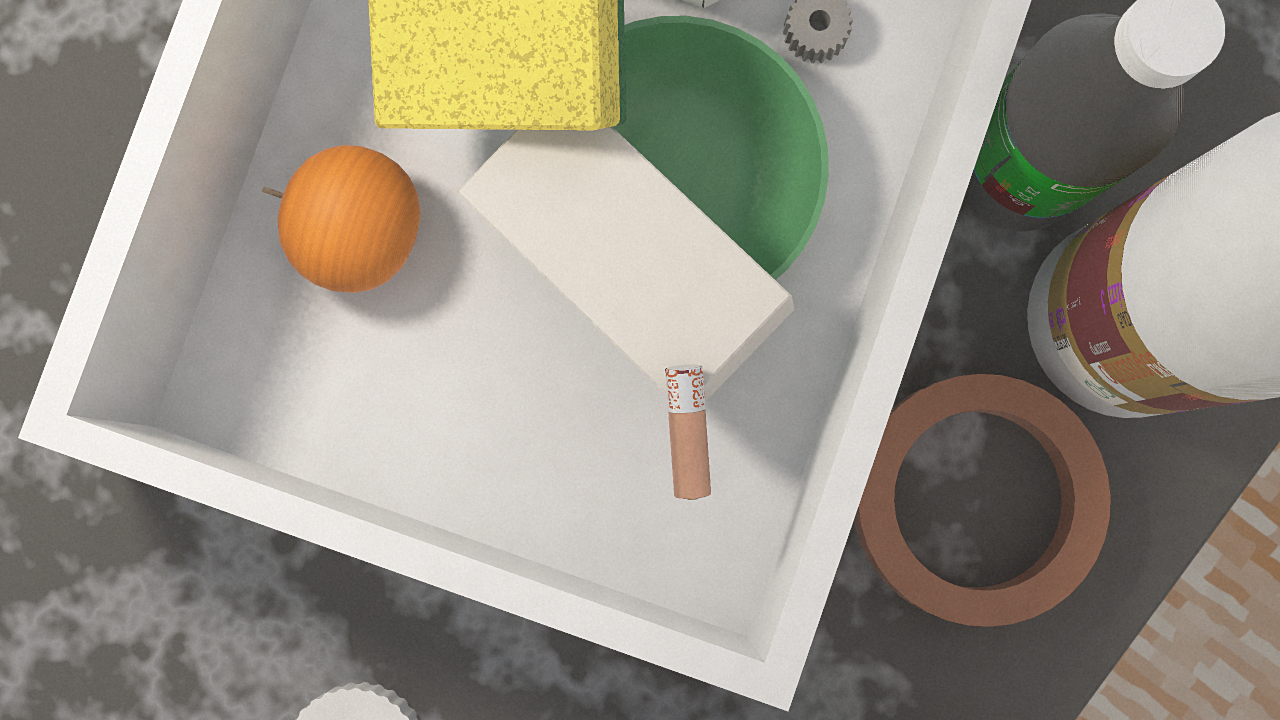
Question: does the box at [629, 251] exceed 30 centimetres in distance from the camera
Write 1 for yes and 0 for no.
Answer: 1

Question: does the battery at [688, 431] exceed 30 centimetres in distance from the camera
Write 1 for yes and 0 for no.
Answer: 1

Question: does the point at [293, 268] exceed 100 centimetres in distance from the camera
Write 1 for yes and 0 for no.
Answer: 0

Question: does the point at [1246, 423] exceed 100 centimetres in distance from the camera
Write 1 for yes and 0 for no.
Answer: 0

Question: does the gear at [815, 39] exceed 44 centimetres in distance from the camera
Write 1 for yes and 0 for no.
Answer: 1

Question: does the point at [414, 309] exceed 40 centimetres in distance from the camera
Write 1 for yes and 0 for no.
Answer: 1

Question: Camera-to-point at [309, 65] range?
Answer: 78.9 centimetres

